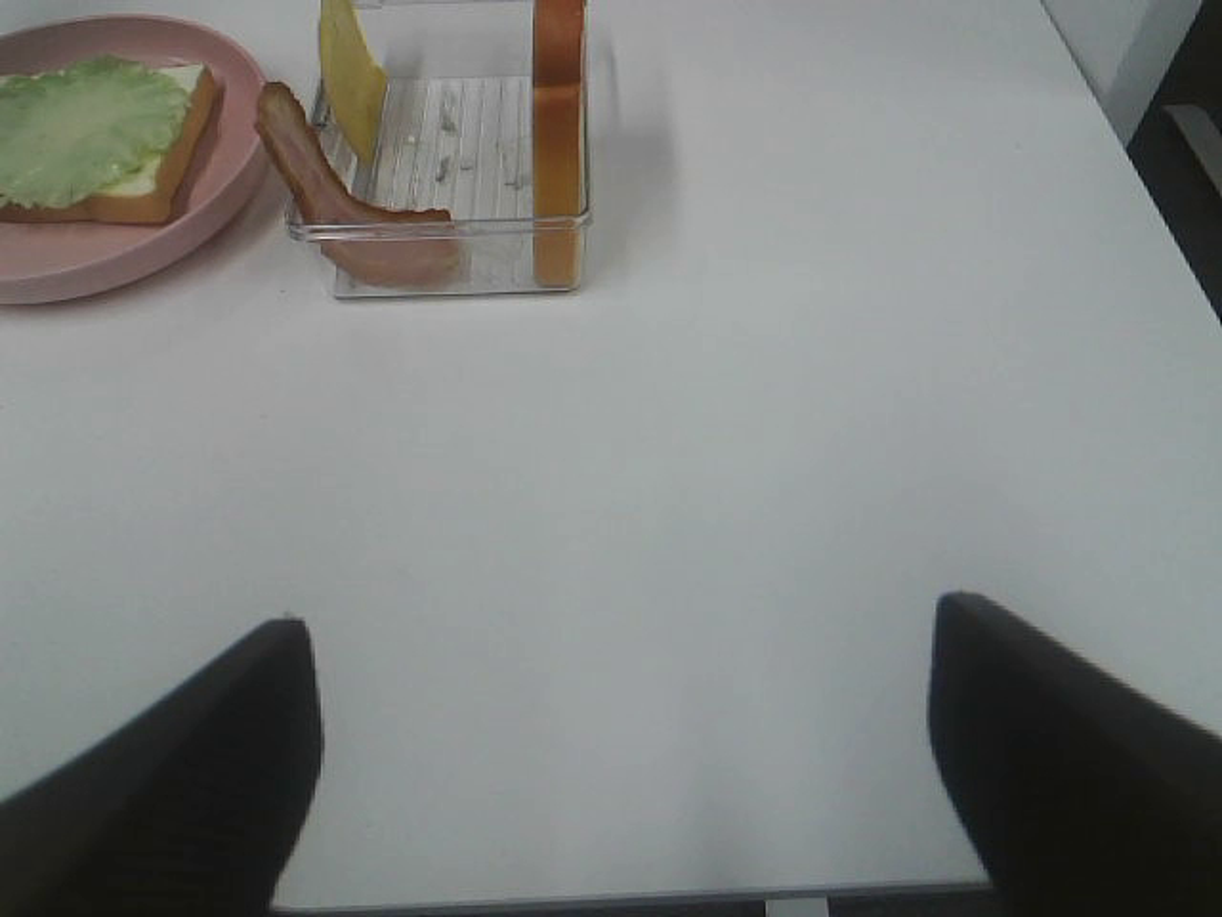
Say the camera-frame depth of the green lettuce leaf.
around 48.5cm
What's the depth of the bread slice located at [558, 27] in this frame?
around 37.2cm
